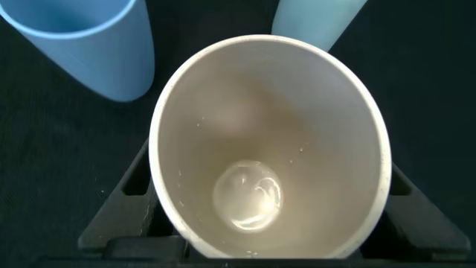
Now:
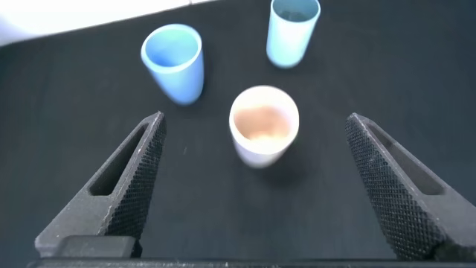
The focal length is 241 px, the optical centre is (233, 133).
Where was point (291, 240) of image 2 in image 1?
out of view
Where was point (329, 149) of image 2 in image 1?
hidden
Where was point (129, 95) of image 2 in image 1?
[20, 72]
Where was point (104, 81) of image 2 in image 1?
out of view
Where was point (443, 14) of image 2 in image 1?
out of view
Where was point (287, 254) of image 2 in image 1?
out of view
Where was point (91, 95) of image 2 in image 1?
out of view
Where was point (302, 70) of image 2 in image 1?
hidden
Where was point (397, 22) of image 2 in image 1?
[465, 18]
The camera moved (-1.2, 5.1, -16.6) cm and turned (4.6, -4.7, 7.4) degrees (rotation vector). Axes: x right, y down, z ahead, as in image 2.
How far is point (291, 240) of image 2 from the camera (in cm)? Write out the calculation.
In image 1: out of view, so can't triangulate
Depth: about 31.0 cm
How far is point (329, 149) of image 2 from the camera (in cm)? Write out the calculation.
In image 1: hidden, so can't triangulate
Depth: about 35.7 cm
